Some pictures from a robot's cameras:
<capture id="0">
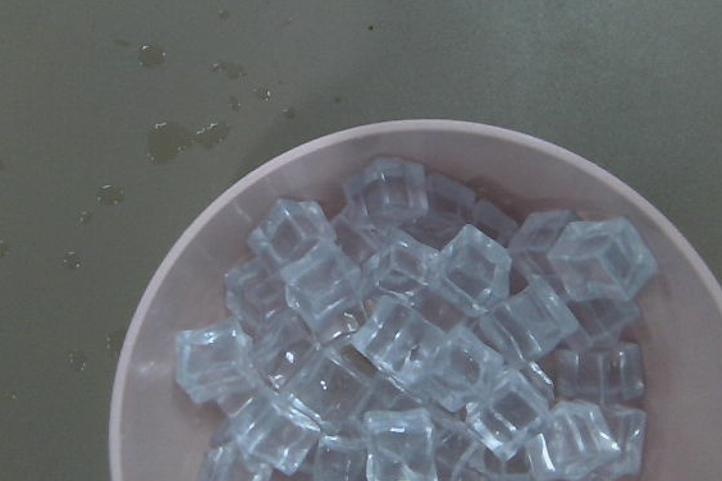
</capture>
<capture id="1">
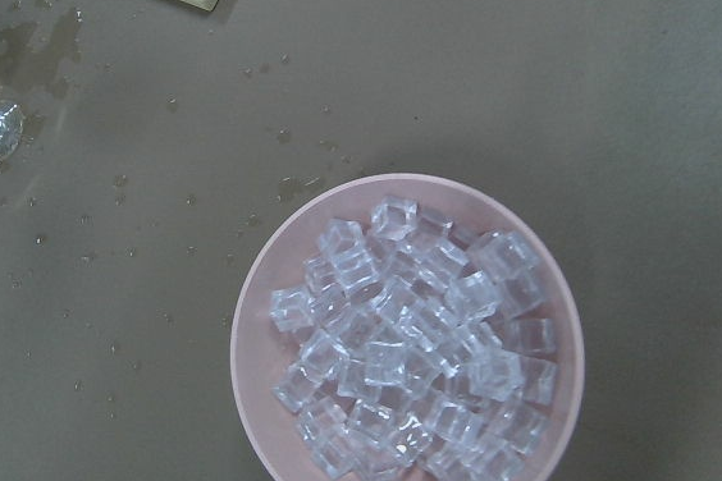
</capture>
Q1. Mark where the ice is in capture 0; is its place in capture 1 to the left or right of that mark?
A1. left

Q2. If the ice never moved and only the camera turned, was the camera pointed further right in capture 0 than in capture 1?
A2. no

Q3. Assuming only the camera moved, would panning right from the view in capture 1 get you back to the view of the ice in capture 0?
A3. no

